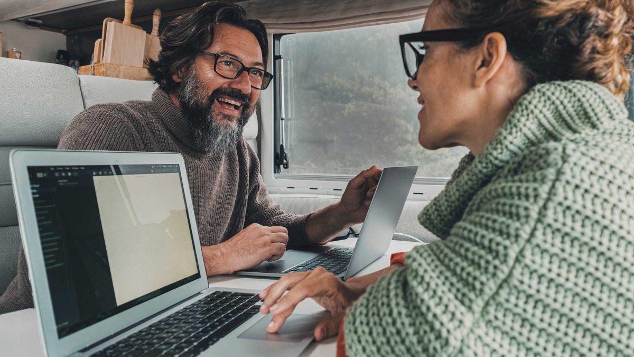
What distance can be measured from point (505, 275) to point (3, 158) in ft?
4.58

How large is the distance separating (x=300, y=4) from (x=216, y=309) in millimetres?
2005

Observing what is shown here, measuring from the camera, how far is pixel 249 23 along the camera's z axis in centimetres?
160

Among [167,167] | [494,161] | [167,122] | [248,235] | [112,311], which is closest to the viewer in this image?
[494,161]

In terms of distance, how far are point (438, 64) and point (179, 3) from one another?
2.29m

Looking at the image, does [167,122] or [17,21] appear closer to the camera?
[167,122]

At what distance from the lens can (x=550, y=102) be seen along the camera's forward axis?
0.52m

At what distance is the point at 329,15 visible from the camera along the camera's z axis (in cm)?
237

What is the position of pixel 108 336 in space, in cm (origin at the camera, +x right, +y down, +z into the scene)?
(-27, 21, 62)

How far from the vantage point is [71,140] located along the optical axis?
1155 mm

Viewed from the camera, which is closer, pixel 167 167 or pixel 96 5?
pixel 167 167

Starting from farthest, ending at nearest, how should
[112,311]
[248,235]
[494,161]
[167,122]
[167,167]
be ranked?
[167,122]
[248,235]
[167,167]
[112,311]
[494,161]

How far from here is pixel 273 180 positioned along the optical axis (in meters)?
2.77

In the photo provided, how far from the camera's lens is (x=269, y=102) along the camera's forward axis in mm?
2746

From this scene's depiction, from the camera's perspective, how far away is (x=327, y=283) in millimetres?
728

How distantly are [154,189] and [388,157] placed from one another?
177 cm

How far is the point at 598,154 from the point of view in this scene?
0.45 m

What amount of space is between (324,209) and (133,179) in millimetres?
771

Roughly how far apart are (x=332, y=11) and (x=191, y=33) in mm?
1065

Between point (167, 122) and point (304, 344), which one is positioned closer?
point (304, 344)

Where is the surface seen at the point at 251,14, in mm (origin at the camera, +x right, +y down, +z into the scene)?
(-346, -868, 2531)

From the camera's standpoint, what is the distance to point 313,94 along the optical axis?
8.63 ft

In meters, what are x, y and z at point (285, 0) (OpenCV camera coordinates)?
(-0.17, -0.92, 2.48)
